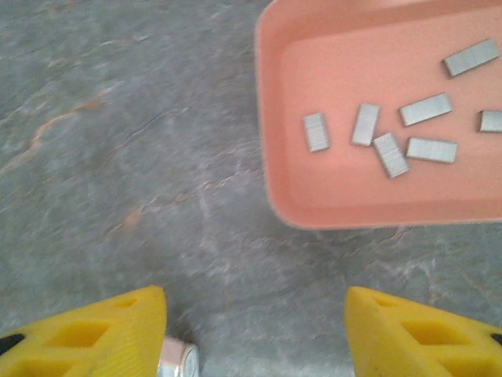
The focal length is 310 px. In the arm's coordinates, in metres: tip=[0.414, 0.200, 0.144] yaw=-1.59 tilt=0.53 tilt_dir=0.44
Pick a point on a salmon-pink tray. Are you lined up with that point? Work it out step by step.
Salmon-pink tray: pixel (353, 208)
Where the gripper would land: (299, 240)
Offset right in the picture ≈ 0.036 m
Offset up in the picture ≈ 0.023 m
Picture right, in the arm's axes = (cos(yaw), sin(yaw)) = (cos(-1.59), sin(-1.59)) = (-0.019, -1.000)
Picture up, in the arm's axes = (-sin(yaw), cos(yaw)) = (1.000, -0.019)
Move = offset right * picture right + offset up * picture up = 0.036 * (-0.019, -1.000) + 0.023 * (1.000, -0.019) = (0.022, -0.036) m
New position = tip + move = (0.414, 0.200) + (0.022, -0.036) = (0.436, 0.164) m
Distance to move = sqrt(0.022^2 + (-0.036)^2) = 0.042 m
Lined up (within 0.02 m)? 0.042 >= 0.02, so no
